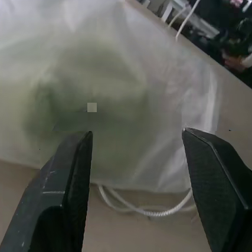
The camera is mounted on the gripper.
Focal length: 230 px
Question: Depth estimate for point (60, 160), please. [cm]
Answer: 7.2

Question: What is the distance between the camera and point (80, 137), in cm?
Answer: 8.4

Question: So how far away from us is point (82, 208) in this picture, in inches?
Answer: 3.0

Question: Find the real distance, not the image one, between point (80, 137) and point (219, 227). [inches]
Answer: 2.1

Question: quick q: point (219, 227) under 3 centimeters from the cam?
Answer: No.

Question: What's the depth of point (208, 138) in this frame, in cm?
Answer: 8.4

